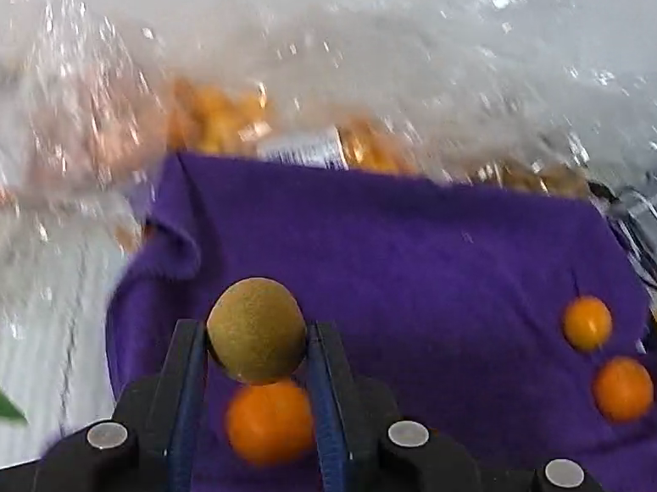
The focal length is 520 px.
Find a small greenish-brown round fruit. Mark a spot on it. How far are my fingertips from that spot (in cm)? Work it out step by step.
Where the fingertips would meet: pixel (253, 339), depth: about 13.1 cm
Small greenish-brown round fruit: pixel (255, 324), depth: about 11.5 cm
Ahead = object depth - fingertip depth = 11.5 - 13.1 = -1.6 cm
Right of the fingertips: about 0.0 cm
Down from the fingertips: about -0.7 cm
Straight-line distance = sqrt(ahead^2 + right^2 + down^2) = sqrt((-1.6)^2 + 0.0^2 + (-0.7)^2) = 1.7 cm
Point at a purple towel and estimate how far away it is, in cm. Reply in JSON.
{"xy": [448, 290], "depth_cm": 31.1}
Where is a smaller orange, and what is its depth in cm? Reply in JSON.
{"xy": [623, 385], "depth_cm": 23.7}
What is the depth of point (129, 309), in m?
0.233
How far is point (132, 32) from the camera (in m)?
0.327
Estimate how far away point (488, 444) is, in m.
0.234
